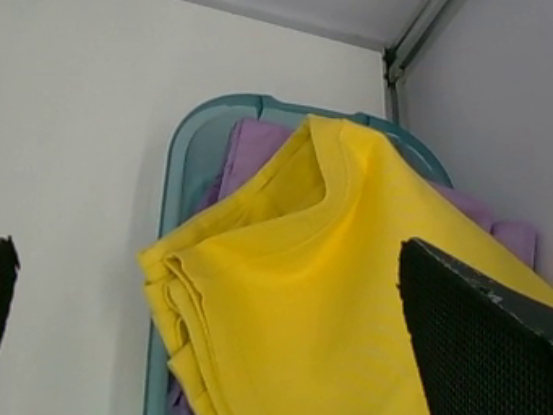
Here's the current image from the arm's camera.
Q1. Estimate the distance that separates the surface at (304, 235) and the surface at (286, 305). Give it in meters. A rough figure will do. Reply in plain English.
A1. I'd say 0.05 m.

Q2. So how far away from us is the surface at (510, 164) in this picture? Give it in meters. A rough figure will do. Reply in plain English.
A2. I'd say 0.56 m.

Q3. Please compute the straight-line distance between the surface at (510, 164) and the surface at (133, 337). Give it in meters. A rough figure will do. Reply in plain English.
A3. Estimated: 0.35 m.

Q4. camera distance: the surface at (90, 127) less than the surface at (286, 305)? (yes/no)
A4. No.

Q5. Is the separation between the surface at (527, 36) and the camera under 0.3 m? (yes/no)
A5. No.

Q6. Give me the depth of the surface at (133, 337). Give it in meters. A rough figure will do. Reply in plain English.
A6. About 0.50 m from the camera.

